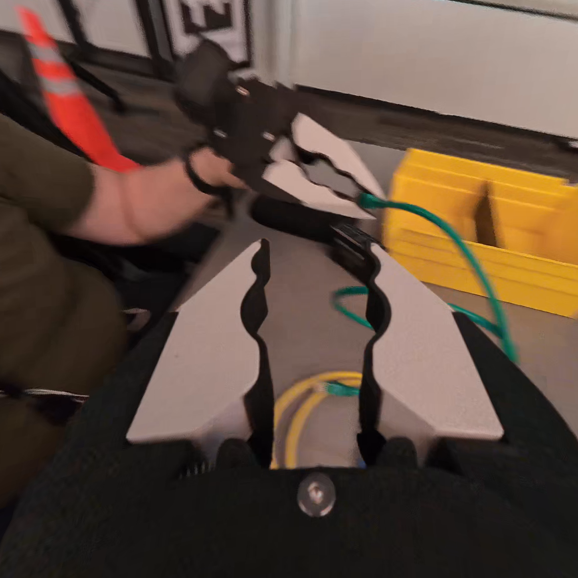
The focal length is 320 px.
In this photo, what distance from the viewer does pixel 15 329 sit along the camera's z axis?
1.224ft

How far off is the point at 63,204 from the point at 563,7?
309.0 centimetres

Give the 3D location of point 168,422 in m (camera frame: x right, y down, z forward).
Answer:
(-0.024, 0.026, 0.070)

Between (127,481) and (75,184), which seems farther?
(75,184)

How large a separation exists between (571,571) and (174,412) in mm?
69

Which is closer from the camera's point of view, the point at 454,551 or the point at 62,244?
the point at 454,551

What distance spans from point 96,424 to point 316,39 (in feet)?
9.934

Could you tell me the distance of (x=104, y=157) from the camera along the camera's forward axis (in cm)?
174.7

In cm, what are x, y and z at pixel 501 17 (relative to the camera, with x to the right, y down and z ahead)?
(145.2, -186.2, 193.1)

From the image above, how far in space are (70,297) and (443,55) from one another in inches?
112.40

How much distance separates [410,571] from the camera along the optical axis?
44 mm

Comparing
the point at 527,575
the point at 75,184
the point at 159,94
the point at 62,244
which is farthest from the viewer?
the point at 159,94

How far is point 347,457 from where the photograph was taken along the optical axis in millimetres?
326

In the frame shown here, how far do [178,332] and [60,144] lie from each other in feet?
2.352

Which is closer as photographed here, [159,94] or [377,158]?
[377,158]

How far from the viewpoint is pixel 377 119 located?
241.5 centimetres

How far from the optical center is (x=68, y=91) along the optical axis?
4.949ft

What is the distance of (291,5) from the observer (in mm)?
2157

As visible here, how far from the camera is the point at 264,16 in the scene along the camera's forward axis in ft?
7.169

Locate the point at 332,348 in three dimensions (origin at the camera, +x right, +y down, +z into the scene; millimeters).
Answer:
(57, 70, 397)

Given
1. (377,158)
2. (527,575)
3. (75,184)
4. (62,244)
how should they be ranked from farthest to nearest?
(377,158) → (62,244) → (75,184) → (527,575)

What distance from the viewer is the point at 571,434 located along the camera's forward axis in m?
0.059

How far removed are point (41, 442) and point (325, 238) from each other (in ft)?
1.419
